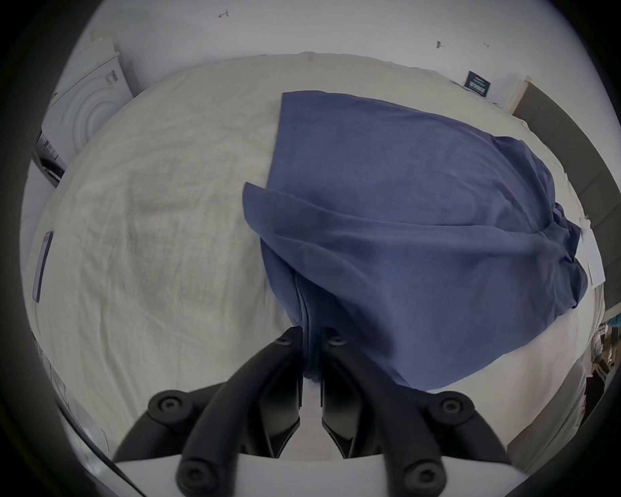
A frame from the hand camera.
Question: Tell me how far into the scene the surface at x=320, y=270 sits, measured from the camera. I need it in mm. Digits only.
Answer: 124

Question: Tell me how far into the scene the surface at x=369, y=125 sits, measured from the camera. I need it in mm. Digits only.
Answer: 197

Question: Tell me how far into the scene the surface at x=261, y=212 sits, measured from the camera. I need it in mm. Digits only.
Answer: 142

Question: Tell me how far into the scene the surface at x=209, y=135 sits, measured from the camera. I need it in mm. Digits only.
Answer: 199

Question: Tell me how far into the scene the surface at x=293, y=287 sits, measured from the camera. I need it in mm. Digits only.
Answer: 124

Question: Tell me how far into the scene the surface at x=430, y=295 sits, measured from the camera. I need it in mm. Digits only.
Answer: 127

